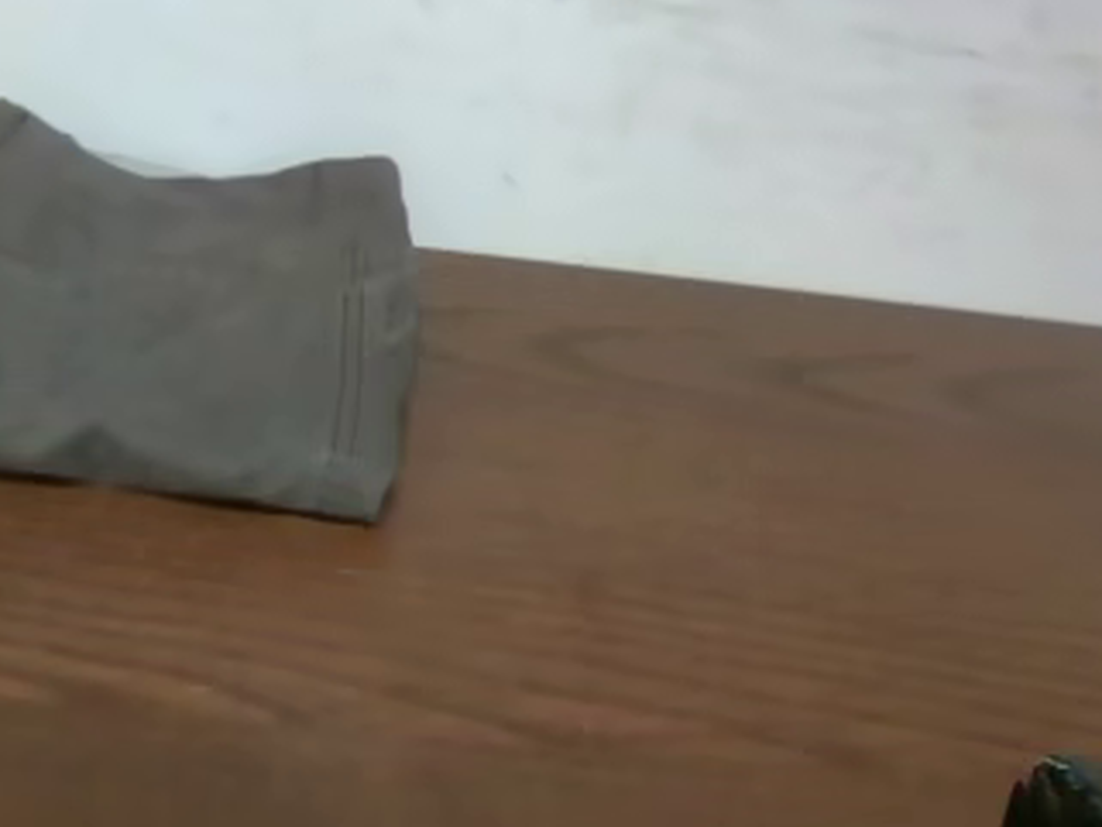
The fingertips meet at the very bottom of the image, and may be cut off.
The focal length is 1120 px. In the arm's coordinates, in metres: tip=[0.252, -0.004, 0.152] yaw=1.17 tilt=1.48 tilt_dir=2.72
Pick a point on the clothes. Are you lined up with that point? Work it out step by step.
Clothes: at (32, 307)
Going straight down, the gripper lands: below the image
Error right in the image ≈ -0.167 m
Error up in the image ≈ 0.357 m
Image right, in the arm's axes = (cos(yaw), sin(yaw)) = (cos(1.17), sin(1.17)) = (0.390, 0.921)
Image up, in the arm's axes = (-sin(yaw), cos(yaw)) = (-0.921, 0.390)
Move = error right · image right + error up · image up = -0.167 · (0.390, 0.921) + 0.357 · (-0.921, 0.390) = (-0.394, -0.015) m
Goal = tip + move = (0.252, -0.004) + (-0.394, -0.015) = (-0.142, -0.019) m
Distance to move = √((-0.394)² + (-0.015)²) = 0.394 m
Lined up (within 0.02 m)? 0.394 ≥ 0.02, so no
